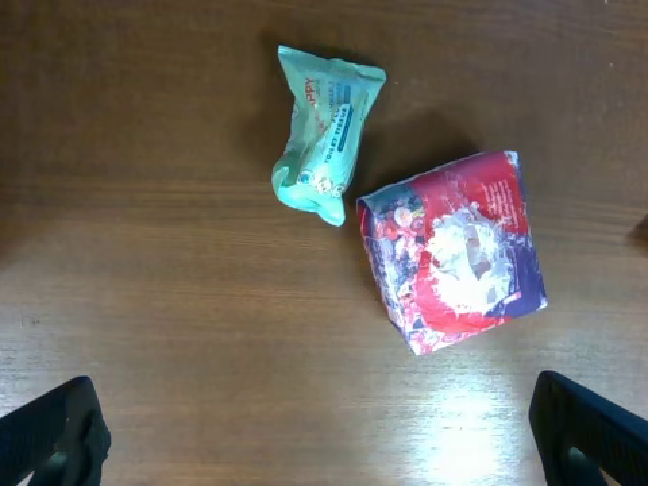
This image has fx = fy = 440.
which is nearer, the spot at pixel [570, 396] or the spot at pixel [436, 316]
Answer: It's the spot at pixel [570, 396].
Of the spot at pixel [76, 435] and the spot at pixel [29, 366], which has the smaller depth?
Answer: The spot at pixel [76, 435] is nearer.
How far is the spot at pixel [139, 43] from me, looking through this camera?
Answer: Around 33 cm.
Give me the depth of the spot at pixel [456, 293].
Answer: The depth is 34 cm.
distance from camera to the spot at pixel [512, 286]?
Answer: Depth: 34 cm.
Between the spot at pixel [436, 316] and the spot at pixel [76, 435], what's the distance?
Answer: About 29 cm, straight-line.
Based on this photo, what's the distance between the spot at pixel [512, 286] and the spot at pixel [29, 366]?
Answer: Around 40 cm.
